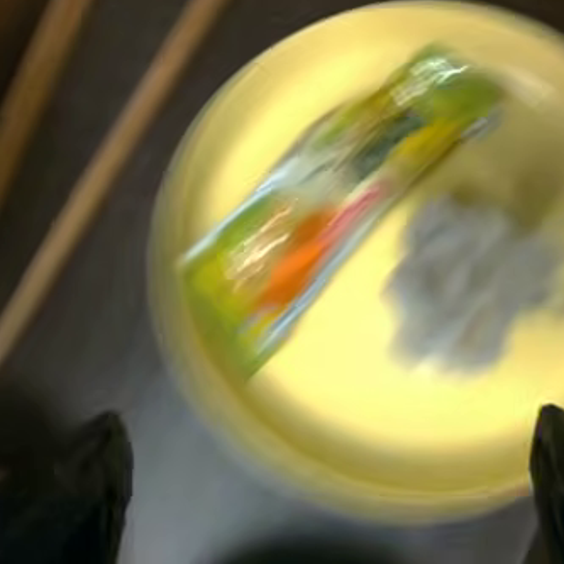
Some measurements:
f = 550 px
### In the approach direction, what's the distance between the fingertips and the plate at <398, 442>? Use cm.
About 8.8 centimetres.

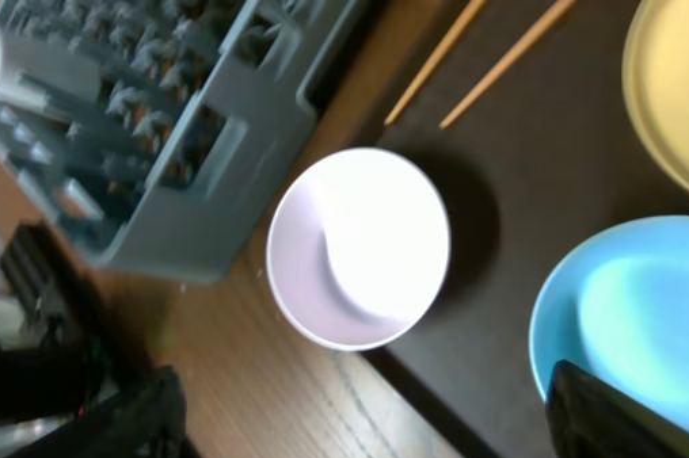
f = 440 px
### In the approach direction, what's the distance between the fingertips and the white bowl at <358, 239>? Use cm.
About 20.5 centimetres.

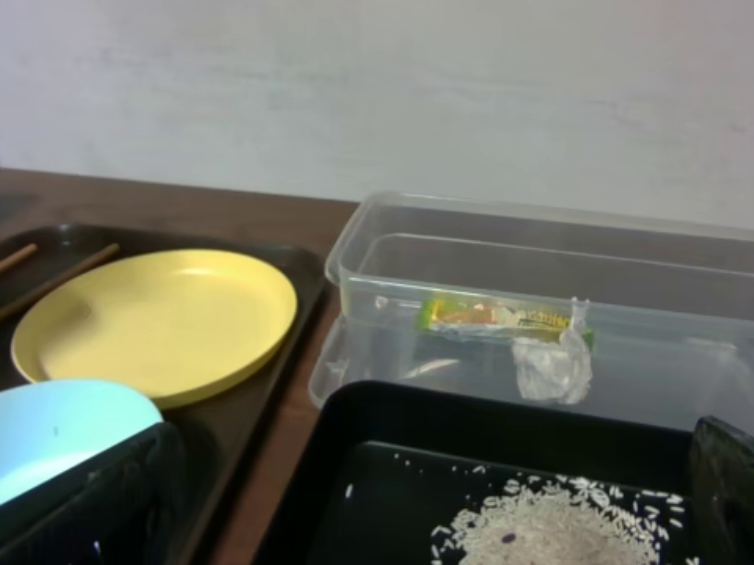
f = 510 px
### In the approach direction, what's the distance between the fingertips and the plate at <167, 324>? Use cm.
About 25.8 centimetres.

